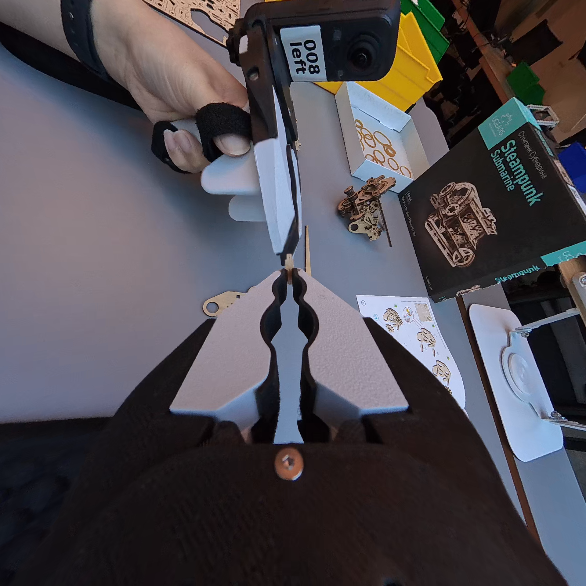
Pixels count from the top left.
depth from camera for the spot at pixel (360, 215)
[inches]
Around 11.8 in.
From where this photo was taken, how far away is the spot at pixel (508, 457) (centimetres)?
Around 32.9 cm.
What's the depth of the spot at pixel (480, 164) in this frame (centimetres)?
Around 31.2 cm.
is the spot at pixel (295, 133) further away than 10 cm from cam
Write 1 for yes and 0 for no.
1
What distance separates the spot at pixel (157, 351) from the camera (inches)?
Around 7.3 in.
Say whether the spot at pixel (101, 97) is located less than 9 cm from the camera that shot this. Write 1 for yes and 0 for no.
0
